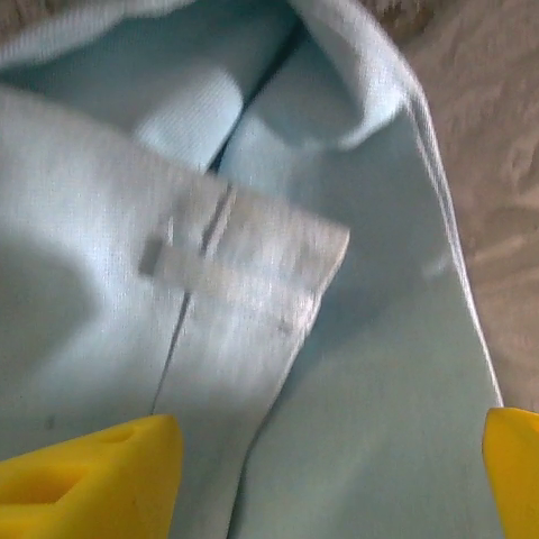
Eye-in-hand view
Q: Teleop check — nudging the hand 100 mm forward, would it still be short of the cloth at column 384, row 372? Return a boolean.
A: False
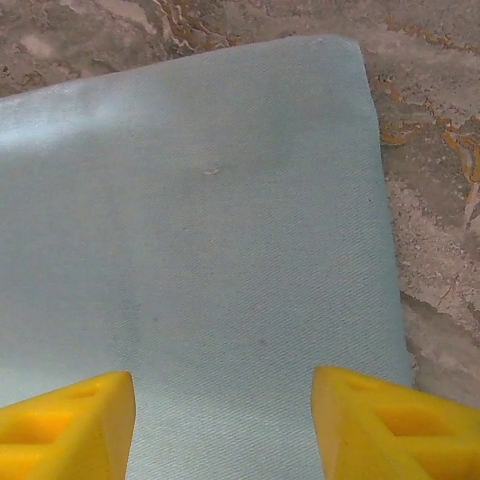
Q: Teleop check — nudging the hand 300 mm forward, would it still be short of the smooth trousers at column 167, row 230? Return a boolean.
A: False
